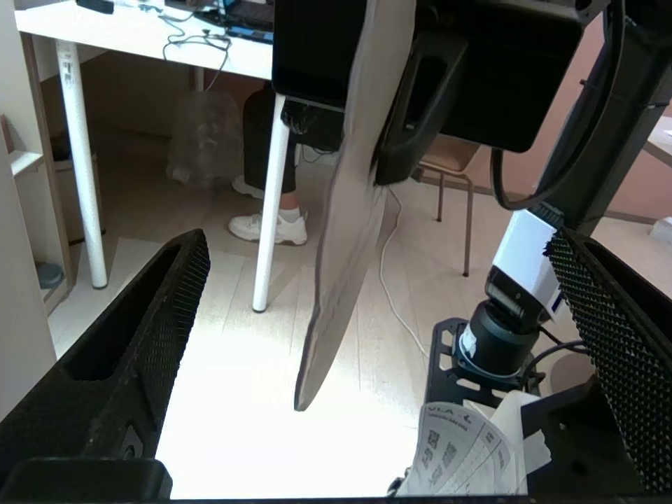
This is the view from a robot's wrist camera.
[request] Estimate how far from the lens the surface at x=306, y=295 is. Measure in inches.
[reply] About 58.5 in
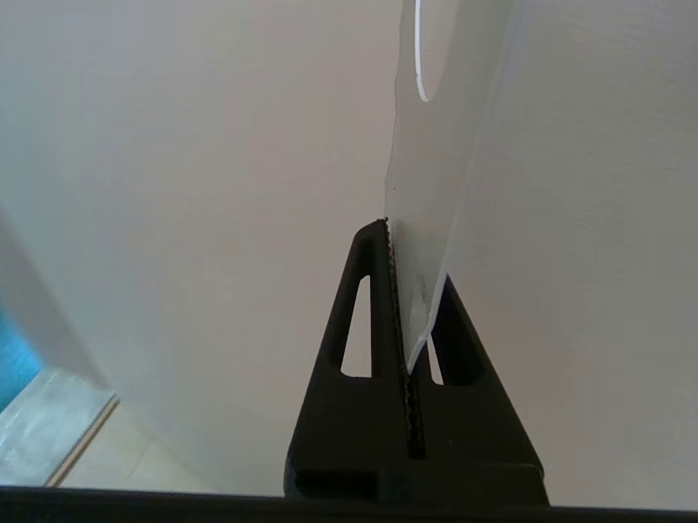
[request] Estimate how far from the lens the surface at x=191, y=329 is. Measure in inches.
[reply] About 19.6 in
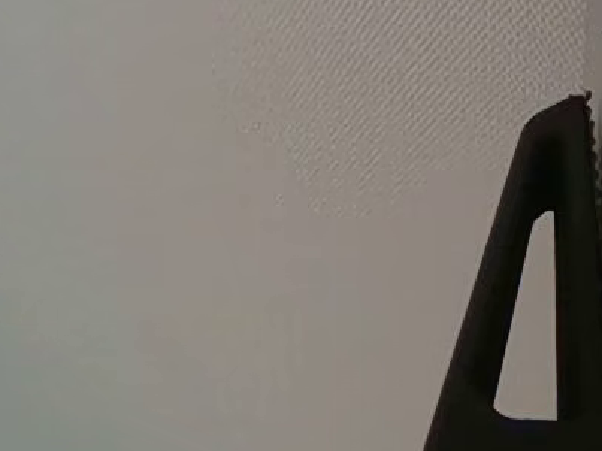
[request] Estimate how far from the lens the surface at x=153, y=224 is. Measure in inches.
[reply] About 14.1 in
